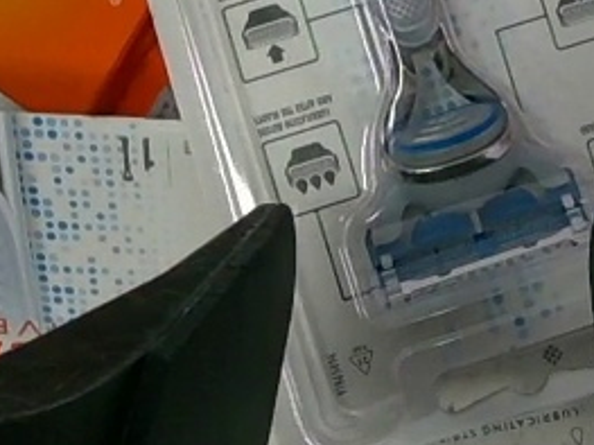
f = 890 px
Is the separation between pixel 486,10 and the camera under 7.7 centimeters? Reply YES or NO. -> NO
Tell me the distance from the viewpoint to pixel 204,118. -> Approximately 18.0 centimeters
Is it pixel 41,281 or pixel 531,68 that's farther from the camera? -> Pixel 41,281
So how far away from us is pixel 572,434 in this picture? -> Approximately 19.2 centimeters
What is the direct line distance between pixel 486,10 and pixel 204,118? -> Approximately 6.0 centimeters
